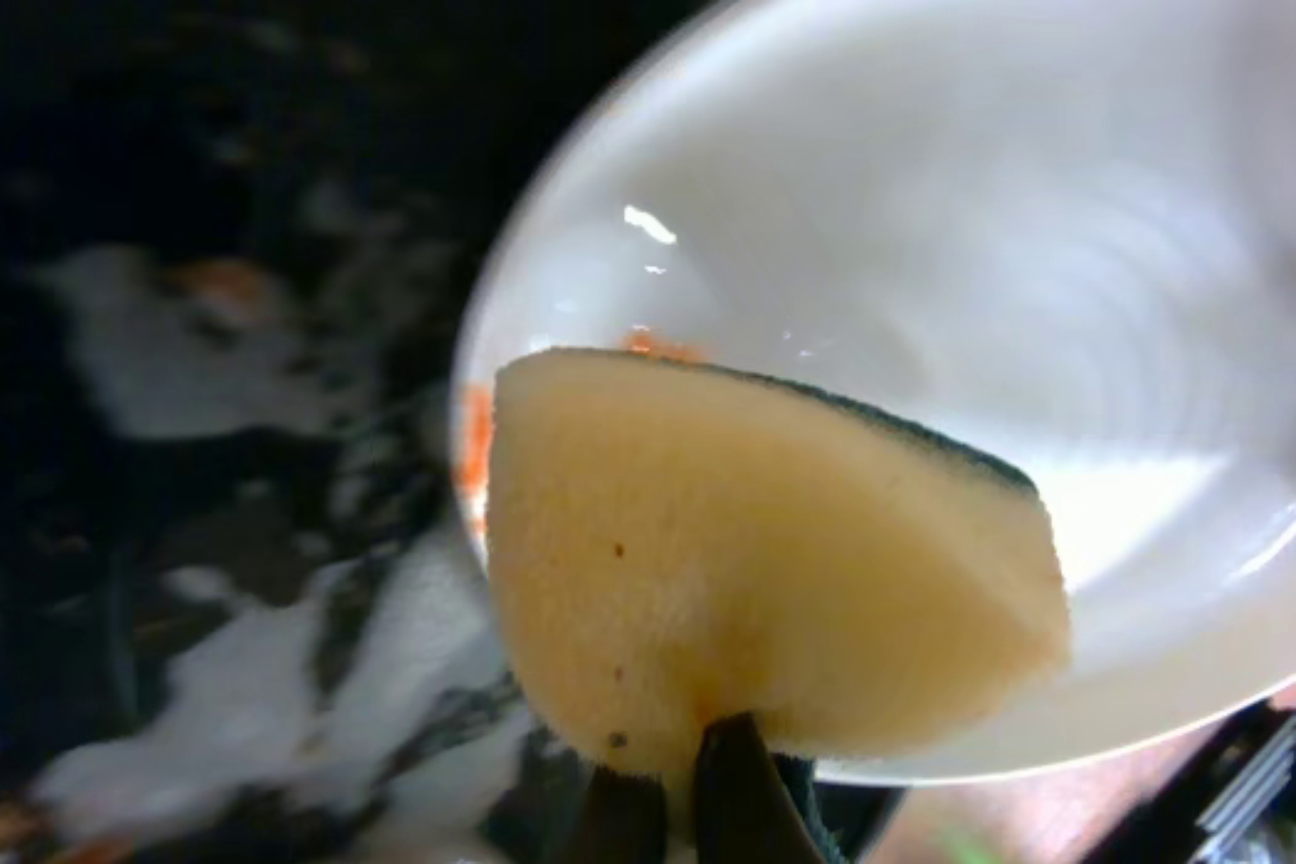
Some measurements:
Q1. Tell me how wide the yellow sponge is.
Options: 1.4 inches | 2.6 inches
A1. 1.4 inches

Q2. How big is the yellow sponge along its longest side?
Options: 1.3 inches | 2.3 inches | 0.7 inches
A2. 2.3 inches

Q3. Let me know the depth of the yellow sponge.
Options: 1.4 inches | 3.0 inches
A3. 3.0 inches

